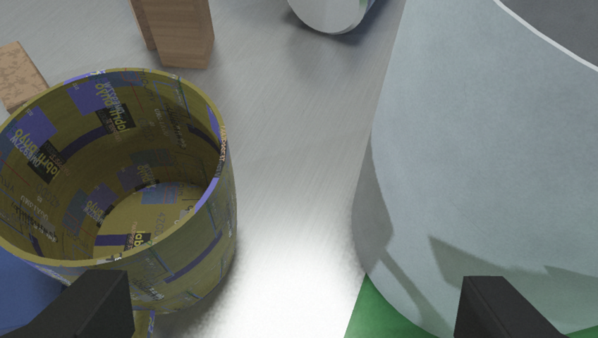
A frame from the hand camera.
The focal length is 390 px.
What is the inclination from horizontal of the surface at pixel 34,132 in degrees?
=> 90
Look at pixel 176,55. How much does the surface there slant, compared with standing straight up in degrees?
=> 0
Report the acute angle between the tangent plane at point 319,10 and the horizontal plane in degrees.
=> 90
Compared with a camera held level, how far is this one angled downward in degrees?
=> 57
